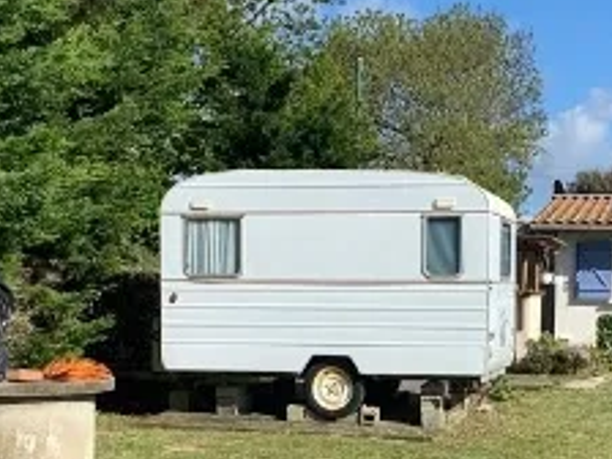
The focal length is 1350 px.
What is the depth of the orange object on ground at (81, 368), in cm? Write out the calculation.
Endpoints: (43, 368), (110, 371)
Real size ≈ 38.9 cm
Size in the image = √((110 − 43)² + (371 − 368)²) = 67 px
Distance from the camera = focal length × real size / size in the image = 1350 × 38.9 / 67 = 783.8 cm
